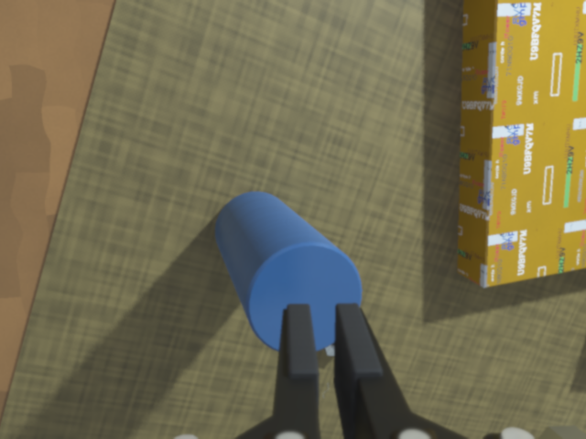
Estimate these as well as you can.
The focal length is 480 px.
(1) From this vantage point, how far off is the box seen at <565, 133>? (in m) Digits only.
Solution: 0.229
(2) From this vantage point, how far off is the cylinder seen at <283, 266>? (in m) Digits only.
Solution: 0.141
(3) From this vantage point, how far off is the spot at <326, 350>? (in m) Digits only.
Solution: 0.241
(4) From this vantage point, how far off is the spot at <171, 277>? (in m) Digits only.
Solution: 0.220
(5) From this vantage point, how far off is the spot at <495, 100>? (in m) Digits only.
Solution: 0.214
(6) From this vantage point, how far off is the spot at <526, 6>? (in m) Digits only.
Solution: 0.208
